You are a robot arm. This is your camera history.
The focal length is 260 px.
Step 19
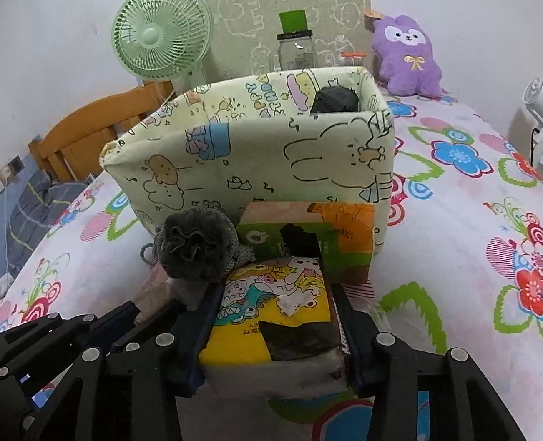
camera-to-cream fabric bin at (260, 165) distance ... 0.138 meters
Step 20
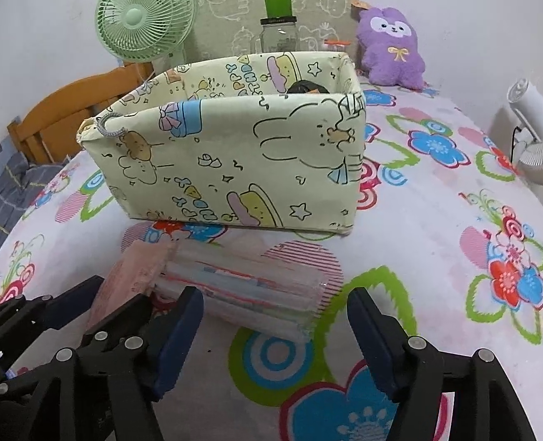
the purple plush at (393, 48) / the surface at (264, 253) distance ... 0.484 meters
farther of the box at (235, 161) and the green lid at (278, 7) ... the green lid
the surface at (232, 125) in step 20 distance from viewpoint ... 0.125 meters
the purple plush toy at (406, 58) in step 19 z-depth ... 0.379 meters
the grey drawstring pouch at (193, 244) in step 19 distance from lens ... 0.119 meters
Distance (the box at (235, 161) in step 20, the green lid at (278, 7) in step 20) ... 0.434 meters
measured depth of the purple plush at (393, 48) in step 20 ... 0.380 meters
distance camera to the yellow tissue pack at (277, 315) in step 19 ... 0.088 meters
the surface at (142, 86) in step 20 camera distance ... 0.203 meters
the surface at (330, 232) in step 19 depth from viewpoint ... 0.126 meters
